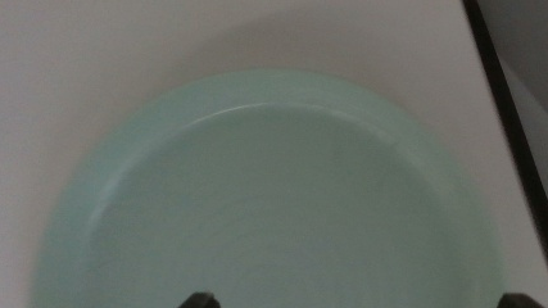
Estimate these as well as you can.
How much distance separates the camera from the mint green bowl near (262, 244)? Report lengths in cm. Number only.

23.6

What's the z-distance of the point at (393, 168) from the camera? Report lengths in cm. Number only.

22.9

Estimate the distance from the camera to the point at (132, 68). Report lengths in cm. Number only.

25.8

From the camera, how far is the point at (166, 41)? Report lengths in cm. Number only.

25.7

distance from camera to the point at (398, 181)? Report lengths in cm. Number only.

22.7

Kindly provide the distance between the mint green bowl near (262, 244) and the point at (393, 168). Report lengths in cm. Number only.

6.1

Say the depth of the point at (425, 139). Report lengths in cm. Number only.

22.5

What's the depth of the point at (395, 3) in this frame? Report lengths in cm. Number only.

23.8

